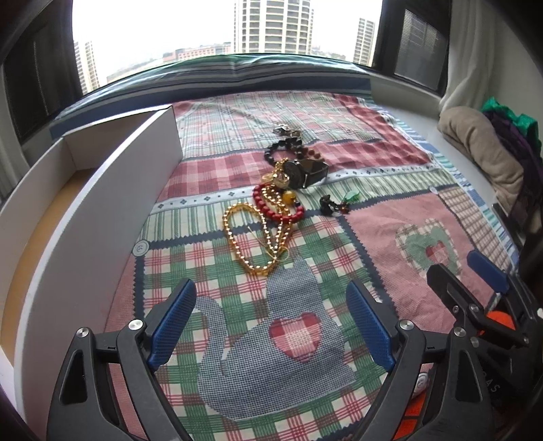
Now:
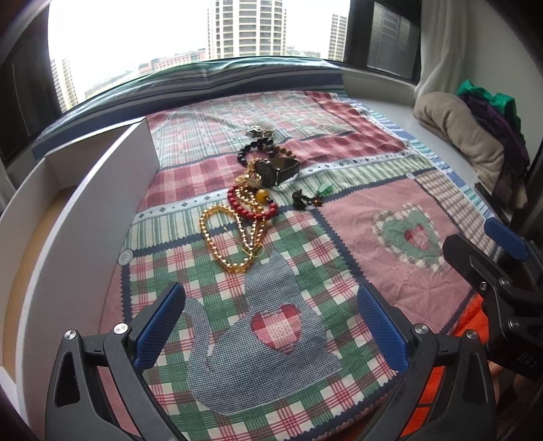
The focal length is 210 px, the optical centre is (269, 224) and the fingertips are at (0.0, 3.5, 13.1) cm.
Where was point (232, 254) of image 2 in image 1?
[255, 255]
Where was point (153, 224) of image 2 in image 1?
[173, 216]
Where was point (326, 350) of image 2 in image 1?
[342, 362]
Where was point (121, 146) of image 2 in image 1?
[145, 132]
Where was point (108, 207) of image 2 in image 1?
[126, 195]
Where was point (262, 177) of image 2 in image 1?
[290, 178]
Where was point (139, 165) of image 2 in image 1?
[162, 153]
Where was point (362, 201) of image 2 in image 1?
[388, 212]
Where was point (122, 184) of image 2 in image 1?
[143, 172]
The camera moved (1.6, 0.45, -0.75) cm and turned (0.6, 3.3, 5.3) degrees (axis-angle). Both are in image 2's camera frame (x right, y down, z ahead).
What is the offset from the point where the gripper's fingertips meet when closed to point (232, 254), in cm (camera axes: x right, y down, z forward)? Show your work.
Match in image 1: (255, 255)
Lens distortion: small
With the camera's turn undone = (255, 255) rotated by (-0.6, -3.3, -5.3) degrees = (246, 259)
Parallax in x = 246 − 232 = 14 px
Pixels from centre = 246 − 269 = -23 px
Depth = (focal length × move right − pixels from centre × move ahead) ÷ parallax = (210 × 1.6 − (-23) × (-0.75)) ÷ 14 = (336 − 17.25) ÷ 14 = 318.75 ÷ 14 = 22.8 cm
Right of the camera = (x − centre x) × depth ÷ focal length = (232 − 269) × 22.8 ÷ 210 = -4.0 cm
Down from the camera = (y − centre y) × depth ÷ focal length = (254 − 224) × 22.8 ÷ 210 = 3.3 cm
Offset = (right, down, depth) − fingertips = (-4.0, 3.3, 22.8) − (0.0, 3.5, 13.1) = (-4.0, -0.2, 9.7) cm
Would closing now pinch that exact spot? no
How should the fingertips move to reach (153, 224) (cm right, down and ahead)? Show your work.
Match in image 1: (173, 216)
Lens distortion: too large to triangulate
Estimated depth ≈ 24.6 cm
Right of the camera ≈ -15.2 cm
Down from the camera ≈ -0.1 cm
Offset = (right, down, depth) − fingertips = (-15.2, -0.1, 24.6) − (0.0, 3.5, 13.1) = (-15.2, -3.6, 11.5) cm
Would closing now pinch that exact spot? no
